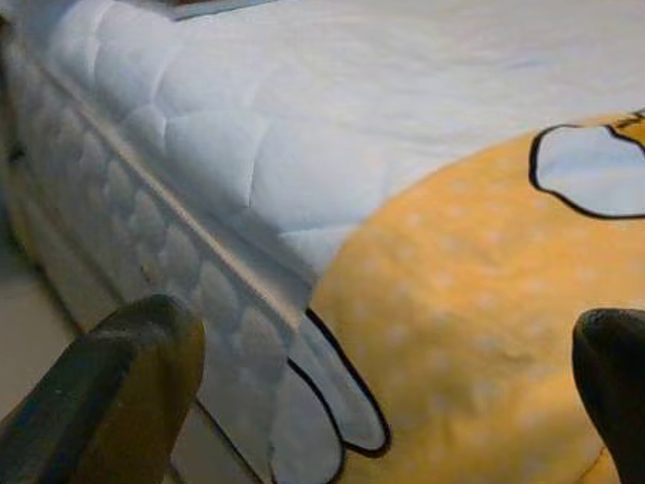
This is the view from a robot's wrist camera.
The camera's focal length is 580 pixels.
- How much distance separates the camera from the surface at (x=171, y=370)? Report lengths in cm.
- 9 centimetres
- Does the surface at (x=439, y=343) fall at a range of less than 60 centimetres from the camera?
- Yes
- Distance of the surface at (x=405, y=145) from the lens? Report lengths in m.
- 0.45 metres
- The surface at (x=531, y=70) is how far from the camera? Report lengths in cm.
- 63 centimetres
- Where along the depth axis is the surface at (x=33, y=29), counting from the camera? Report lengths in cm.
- 77 centimetres
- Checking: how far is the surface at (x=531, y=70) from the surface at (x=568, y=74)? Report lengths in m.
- 0.04 metres
